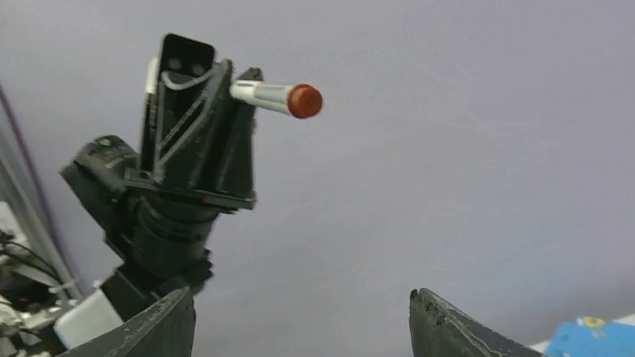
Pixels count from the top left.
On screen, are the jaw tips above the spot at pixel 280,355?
Yes.
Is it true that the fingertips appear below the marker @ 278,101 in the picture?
Yes.
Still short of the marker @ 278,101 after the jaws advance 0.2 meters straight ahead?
No.
